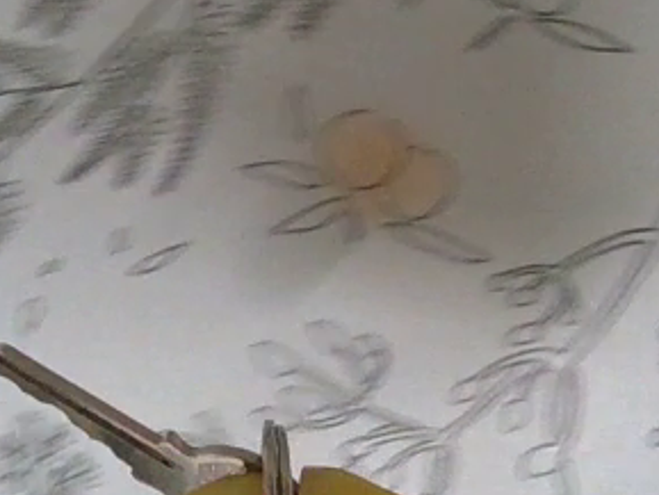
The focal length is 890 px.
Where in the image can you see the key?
(92, 425)

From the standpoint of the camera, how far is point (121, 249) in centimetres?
12.5

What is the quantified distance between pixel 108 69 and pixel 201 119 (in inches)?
0.57

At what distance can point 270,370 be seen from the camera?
126mm

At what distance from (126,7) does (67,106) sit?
0.017 m

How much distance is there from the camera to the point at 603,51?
0.103 m

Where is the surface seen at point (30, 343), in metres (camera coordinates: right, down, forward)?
(-0.045, 0.015, 0.134)

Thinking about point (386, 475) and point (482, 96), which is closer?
point (482, 96)

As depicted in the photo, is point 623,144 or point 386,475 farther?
point 386,475

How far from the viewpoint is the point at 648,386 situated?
0.378 ft

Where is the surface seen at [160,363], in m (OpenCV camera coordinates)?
(-0.025, 0.017, 0.130)

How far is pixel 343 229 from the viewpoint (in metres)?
0.117

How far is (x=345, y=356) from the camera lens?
0.404 feet

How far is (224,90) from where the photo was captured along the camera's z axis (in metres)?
0.114

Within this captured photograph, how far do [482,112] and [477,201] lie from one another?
0.011 meters

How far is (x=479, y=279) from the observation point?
0.115m

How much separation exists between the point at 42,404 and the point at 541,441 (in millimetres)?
74

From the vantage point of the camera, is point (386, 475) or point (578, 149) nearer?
point (578, 149)
